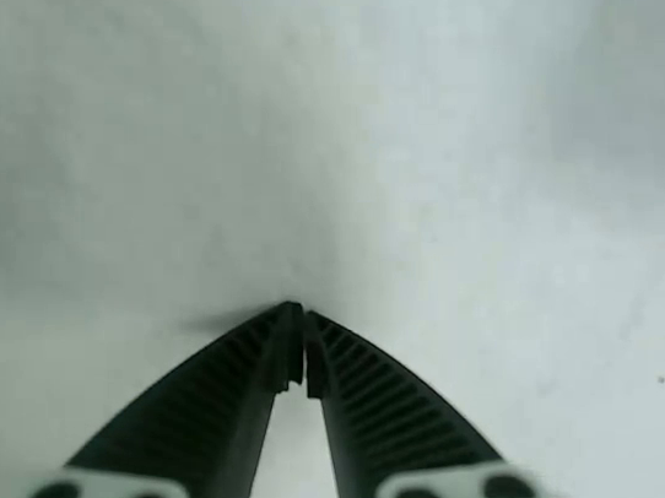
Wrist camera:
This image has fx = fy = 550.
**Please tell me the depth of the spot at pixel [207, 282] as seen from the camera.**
11.4 cm.

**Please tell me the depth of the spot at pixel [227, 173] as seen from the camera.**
10.5 cm.

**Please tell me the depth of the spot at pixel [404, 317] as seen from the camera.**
11.5 cm.

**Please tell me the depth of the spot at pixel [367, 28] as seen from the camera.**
9.5 cm.

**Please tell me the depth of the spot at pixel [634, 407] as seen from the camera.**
12.2 cm.

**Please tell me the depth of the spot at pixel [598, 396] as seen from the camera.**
12.1 cm.

